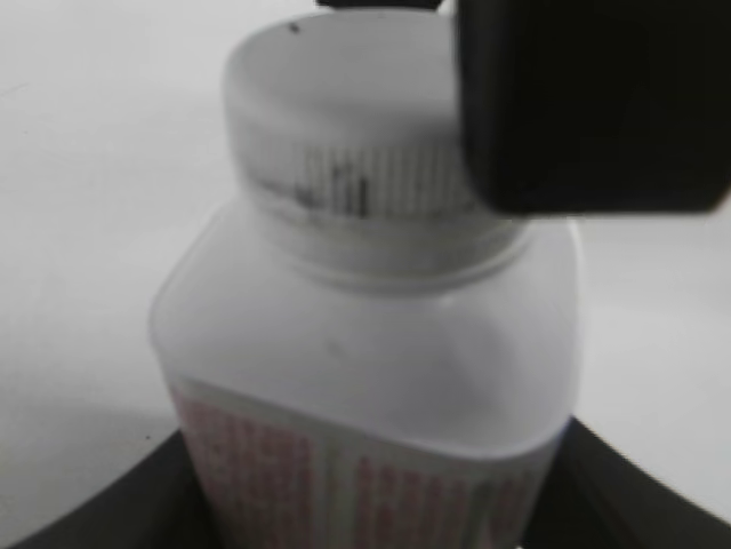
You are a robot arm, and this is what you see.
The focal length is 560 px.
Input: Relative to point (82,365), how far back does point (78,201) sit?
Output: 6.7 centimeters, approximately.
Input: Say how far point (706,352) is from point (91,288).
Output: 19.6 centimeters or so.
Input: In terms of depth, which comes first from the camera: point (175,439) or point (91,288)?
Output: Going with point (175,439).
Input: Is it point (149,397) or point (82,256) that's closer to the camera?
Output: Point (149,397), by the look of it.
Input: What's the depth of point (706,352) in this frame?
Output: Around 17.3 centimeters.
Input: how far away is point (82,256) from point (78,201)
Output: 3.9 centimeters
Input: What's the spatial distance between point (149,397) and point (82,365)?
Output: About 2.3 centimeters.
